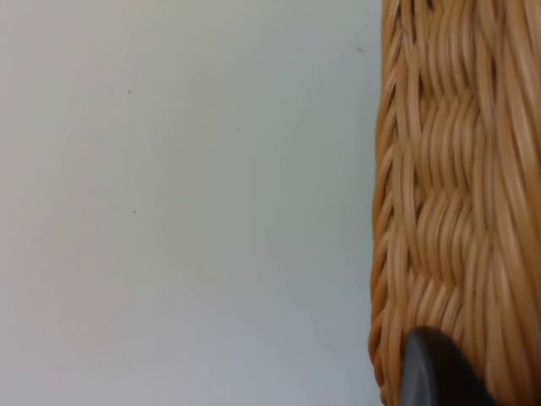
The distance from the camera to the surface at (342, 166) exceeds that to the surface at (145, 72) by 61 mm.
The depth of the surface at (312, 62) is 326 mm.
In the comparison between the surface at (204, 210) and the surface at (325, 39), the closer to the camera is the surface at (204, 210).
